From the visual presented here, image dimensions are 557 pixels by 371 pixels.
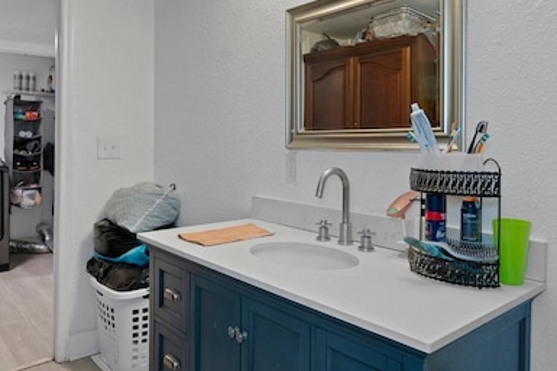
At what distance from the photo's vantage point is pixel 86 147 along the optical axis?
102 inches

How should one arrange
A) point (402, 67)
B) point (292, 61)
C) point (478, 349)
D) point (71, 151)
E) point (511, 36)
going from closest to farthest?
1. point (478, 349)
2. point (511, 36)
3. point (402, 67)
4. point (292, 61)
5. point (71, 151)

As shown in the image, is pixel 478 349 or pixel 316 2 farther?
pixel 316 2

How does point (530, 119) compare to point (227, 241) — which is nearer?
point (530, 119)

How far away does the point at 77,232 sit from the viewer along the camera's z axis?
2622 millimetres

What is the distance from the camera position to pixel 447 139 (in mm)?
1383

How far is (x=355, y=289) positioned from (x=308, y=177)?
78 cm

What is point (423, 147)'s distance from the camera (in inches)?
49.3

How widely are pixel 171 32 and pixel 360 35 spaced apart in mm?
1392

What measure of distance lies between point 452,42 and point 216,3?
4.39 feet

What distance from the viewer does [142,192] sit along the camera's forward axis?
2568 millimetres

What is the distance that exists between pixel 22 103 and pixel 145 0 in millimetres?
2845

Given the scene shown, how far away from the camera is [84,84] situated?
101 inches

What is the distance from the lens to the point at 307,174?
1870 mm

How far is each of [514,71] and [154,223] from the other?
6.07 feet

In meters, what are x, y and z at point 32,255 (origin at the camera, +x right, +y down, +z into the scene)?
(-2.47, 0.70, 4.85)

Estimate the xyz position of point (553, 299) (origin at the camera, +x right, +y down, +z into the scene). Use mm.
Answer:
(690, 284, 1177)

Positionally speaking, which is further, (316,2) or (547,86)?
(316,2)

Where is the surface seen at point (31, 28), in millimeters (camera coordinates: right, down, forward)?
(-2078, -1325, 3998)

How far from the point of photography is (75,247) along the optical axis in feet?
8.63

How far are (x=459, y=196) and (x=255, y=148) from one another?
1.07m

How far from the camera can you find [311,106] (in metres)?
1.82

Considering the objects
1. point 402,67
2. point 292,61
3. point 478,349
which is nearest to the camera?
point 478,349
